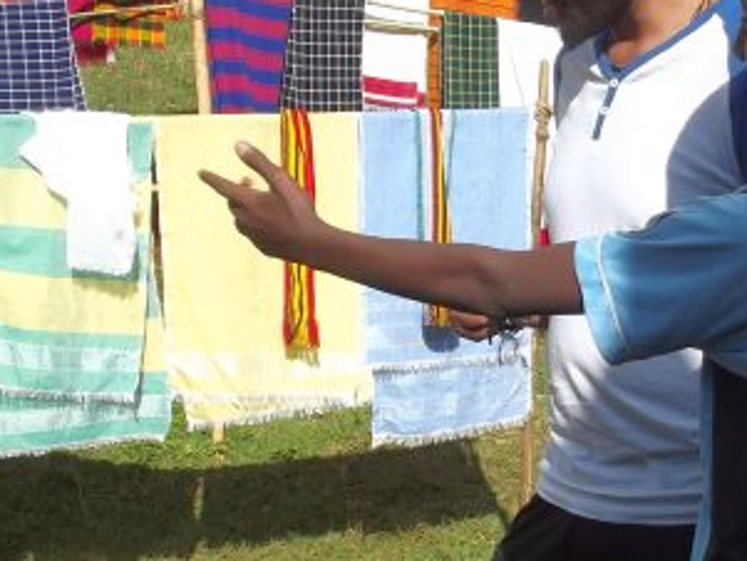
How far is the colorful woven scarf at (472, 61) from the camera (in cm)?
566.8
